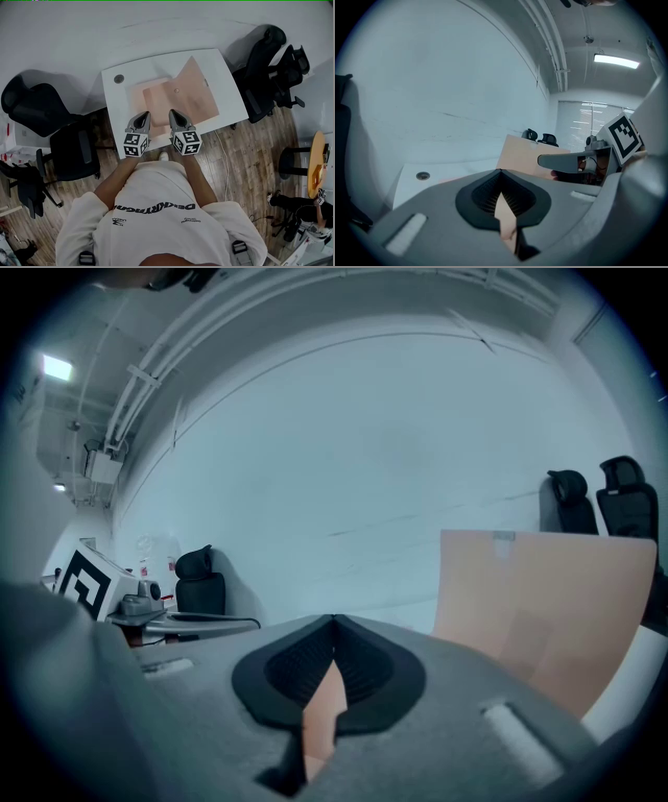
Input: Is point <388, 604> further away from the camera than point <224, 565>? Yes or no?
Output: No.
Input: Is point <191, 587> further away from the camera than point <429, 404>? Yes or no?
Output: Yes.
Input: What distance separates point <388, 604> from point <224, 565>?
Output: Going straight from point <388, 604> to point <224, 565> covers 822 millimetres.
